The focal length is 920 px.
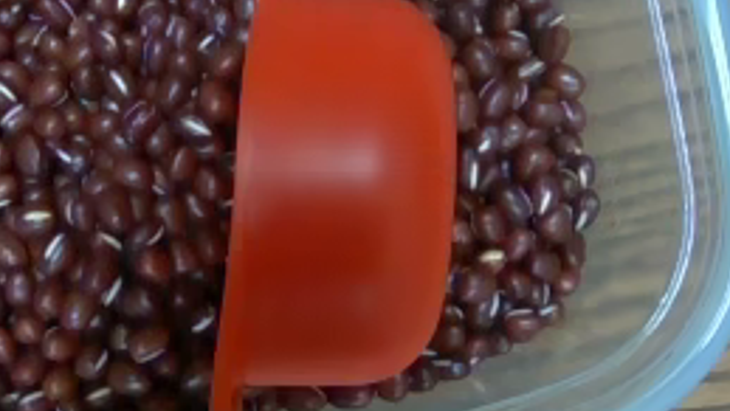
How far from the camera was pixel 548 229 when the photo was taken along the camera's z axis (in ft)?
0.586

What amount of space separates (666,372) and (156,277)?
85mm

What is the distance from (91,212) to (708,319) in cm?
10.4

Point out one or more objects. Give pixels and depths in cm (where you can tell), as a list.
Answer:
- beans (35, 235): 15.6 cm
- red-orange scoop (339, 220)

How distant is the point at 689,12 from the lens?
0.155 metres

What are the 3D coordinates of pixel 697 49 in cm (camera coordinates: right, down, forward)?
(5.3, -2.5, 15.5)

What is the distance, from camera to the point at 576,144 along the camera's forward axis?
0.184m

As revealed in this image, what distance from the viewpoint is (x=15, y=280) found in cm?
15.5

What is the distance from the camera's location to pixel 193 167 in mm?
161

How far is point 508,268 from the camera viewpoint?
175 millimetres

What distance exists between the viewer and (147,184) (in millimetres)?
159

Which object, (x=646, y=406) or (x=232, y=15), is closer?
(x=646, y=406)

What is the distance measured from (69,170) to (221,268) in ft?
0.107

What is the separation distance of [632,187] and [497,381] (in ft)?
0.188

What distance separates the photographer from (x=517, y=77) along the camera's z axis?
18.3cm

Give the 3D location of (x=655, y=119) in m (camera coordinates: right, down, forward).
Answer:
(0.069, -0.021, 0.230)
